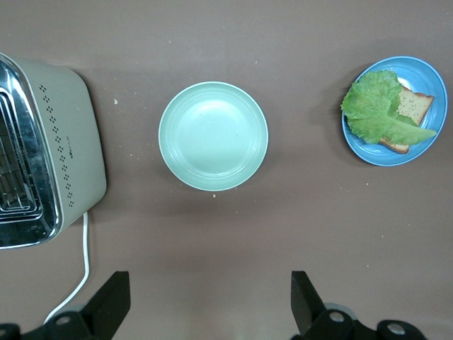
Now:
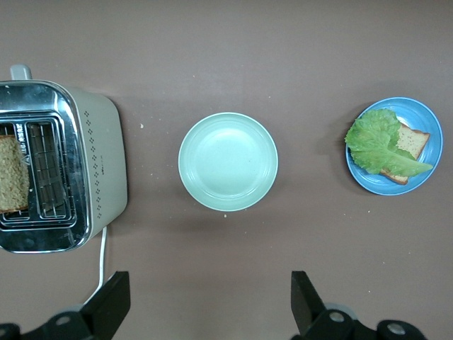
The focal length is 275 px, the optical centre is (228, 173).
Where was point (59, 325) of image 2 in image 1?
on the gripper
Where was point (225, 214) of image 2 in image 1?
[214, 194]
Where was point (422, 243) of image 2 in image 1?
[422, 214]
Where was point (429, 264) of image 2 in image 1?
[429, 235]
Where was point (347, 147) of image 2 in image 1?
[344, 115]
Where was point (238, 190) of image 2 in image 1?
[227, 168]
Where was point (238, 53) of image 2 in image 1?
[219, 12]
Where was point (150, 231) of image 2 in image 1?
[135, 216]
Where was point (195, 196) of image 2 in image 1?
[179, 176]
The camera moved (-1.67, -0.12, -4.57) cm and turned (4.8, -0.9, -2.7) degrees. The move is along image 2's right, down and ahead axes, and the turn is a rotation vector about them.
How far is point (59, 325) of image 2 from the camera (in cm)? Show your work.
In image 1: it moves with the camera, so can't triangulate
Depth by eye: about 10.0 cm
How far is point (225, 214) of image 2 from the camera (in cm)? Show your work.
In image 1: (214, 194)
Lens distortion: small
Without the rotation = (214, 194) rotated by (-4.8, 0.9, 2.7) degrees = (217, 217)
Disparity in x = 217 - 225 = -8 px, too small to triangulate
Depth by eye: about 59.2 cm
